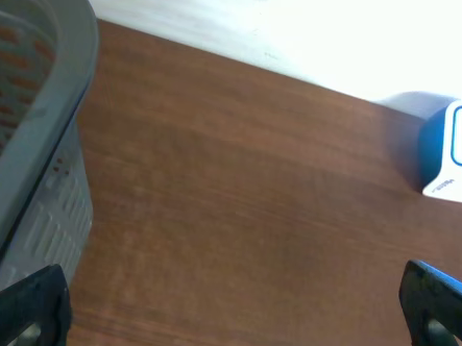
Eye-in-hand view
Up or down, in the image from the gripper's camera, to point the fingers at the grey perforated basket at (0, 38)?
Up
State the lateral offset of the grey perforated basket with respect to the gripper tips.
16.0 cm left
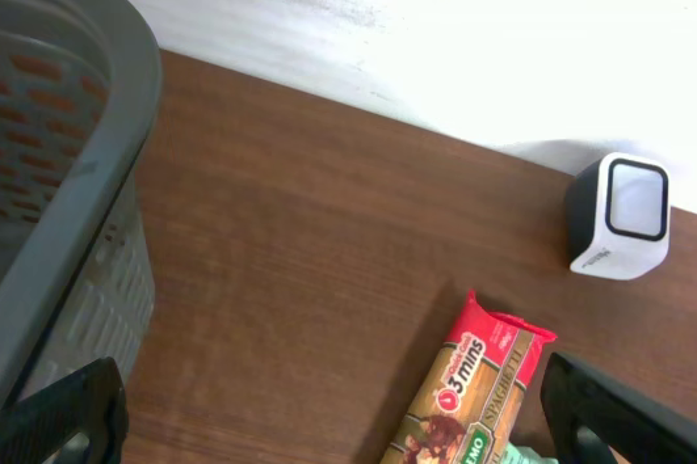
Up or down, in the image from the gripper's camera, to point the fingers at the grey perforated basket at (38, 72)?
Up
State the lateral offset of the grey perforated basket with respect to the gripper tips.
15.9 cm left
